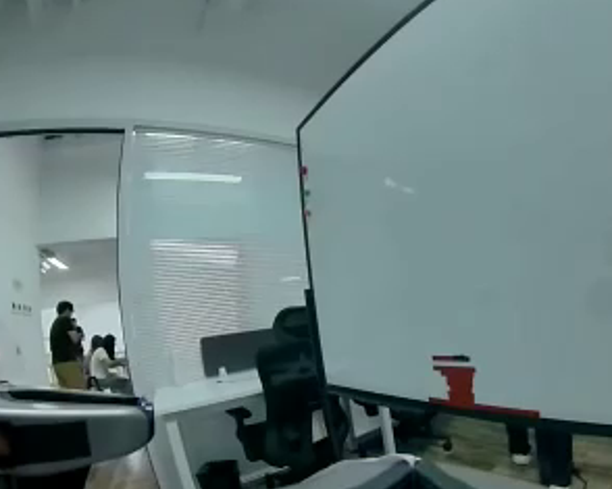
Prompt: What distance is there between the spot at pixel column 182, row 84 and the spot at pixel column 205, row 356?
A: 9441 millimetres
B: 4329 millimetres
C: 1985 millimetres
D: 910 millimetres
Response: C: 1985 millimetres

Prompt: What is the depth value of the spot at pixel column 569, row 286?
A: 489 millimetres
B: 331 millimetres
C: 722 millimetres
D: 1065 millimetres
Response: B: 331 millimetres

Prompt: How far away does the spot at pixel column 205, row 356 sit from the point where this was shot?
A: 3911 millimetres
B: 16612 millimetres
C: 8061 millimetres
D: 1898 millimetres
Response: D: 1898 millimetres

Prompt: Measured from the camera, is the spot at pixel column 448, row 392 farther than the spot at pixel column 590, row 86?
A: Yes
B: No
Response: A: Yes

Prompt: Need depth of the spot at pixel column 240, row 390 from the camera.
A: 6927 millimetres
B: 1538 millimetres
C: 2540 millimetres
D: 4195 millimetres
Response: B: 1538 millimetres

